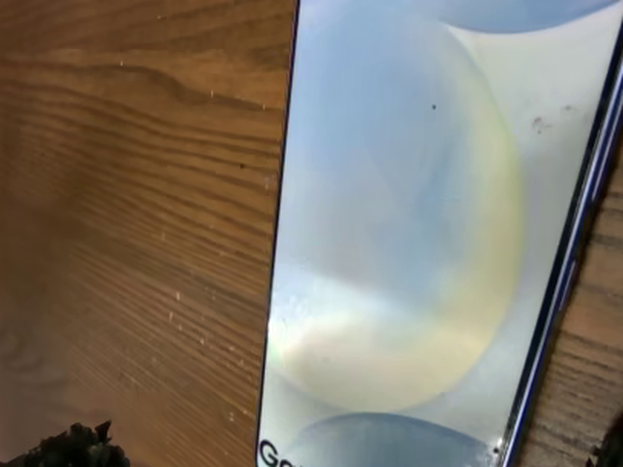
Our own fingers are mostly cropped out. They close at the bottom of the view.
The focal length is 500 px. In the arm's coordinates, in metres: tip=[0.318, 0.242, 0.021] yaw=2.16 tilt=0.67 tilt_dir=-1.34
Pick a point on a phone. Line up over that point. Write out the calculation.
Phone: pixel (407, 262)
Spot straight below the gripper: (421, 407)
Offset right in the picture ≈ -0.004 m
Offset up in the picture ≈ 0.033 m
Picture right, in the arm's axes = (cos(yaw), sin(yaw)) = (cos(2.16), sin(2.16)) = (-0.556, 0.831)
Picture up, in the arm's axes = (-sin(yaw), cos(yaw)) = (-0.831, -0.556)
Move = offset right * picture right + offset up * picture up = -0.004 * (-0.556, 0.831) + 0.033 * (-0.831, -0.556) = (-0.025, -0.022) m
Target = tip + move = (0.318, 0.242) + (-0.025, -0.022) = (0.293, 0.220) m
Length of the move = sqrt((-0.025)^2 + (-0.022)^2) = 0.033 m
Lined up before the move (within 0.02 m)? 0.033 >= 0.02, so no
